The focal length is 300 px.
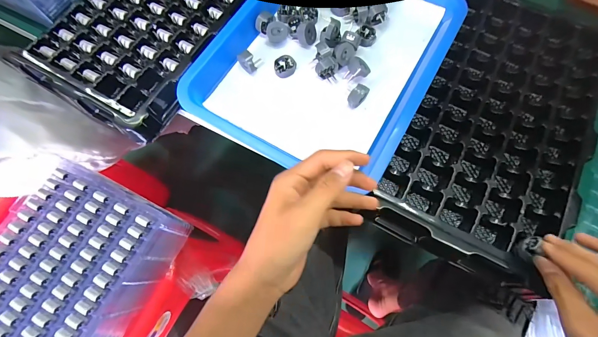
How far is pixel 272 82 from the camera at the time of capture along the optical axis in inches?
15.59

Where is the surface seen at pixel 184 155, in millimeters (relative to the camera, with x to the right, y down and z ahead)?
(-418, -49, 1081)

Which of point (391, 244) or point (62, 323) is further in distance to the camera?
point (391, 244)

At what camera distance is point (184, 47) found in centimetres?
38.7

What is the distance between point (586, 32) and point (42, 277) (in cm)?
82.8

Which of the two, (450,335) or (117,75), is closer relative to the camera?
(117,75)

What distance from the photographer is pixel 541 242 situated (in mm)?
277

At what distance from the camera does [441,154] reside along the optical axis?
359mm

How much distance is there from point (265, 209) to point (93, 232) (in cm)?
36.4

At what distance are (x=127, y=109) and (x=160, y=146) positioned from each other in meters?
0.827

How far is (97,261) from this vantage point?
447 mm

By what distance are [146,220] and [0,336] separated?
0.238 meters

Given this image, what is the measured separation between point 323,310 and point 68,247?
0.405m

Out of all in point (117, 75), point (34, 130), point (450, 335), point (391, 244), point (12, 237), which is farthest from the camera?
point (391, 244)

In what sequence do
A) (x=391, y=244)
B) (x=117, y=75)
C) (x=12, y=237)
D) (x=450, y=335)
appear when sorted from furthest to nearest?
(x=391, y=244) → (x=12, y=237) → (x=450, y=335) → (x=117, y=75)

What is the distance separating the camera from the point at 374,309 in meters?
0.790

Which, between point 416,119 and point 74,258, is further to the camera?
point 74,258

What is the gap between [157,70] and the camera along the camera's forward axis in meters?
0.377

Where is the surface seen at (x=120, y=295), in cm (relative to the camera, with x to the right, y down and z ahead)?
(-26.6, 18.9, 44.1)

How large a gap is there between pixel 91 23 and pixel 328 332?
0.554 meters

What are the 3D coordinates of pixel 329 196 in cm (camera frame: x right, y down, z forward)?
(2.4, 2.1, 22.9)

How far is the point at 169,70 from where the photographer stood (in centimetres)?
37.6

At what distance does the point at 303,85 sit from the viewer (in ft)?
1.298
